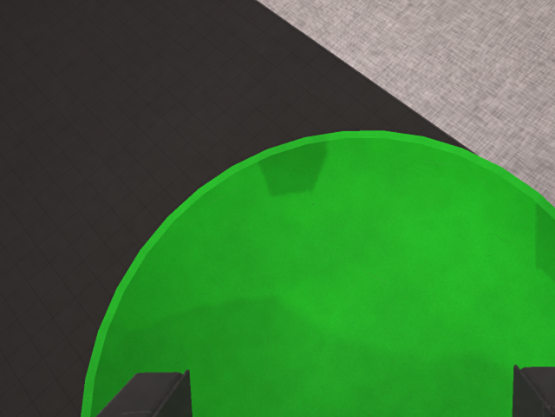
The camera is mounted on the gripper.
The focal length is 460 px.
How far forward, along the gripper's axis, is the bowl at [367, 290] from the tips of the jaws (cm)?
6.2 cm
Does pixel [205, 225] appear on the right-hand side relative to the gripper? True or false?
false
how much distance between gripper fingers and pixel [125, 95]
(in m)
0.196 m
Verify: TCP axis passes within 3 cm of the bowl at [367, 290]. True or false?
true
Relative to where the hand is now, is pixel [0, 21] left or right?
left
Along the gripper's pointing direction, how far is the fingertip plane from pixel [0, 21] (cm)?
17.1 cm
